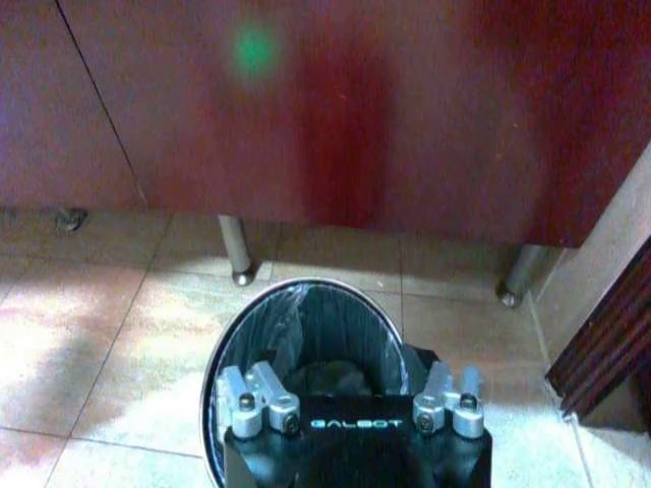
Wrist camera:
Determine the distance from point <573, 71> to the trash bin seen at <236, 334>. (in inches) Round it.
19 in
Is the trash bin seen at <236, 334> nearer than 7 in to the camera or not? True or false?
False.
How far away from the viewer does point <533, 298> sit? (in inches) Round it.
28 in from the camera.
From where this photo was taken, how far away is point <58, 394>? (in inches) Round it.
I'd say 26 in.
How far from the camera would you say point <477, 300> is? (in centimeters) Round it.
Looks like 73 cm.
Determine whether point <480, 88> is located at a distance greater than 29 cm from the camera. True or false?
True.
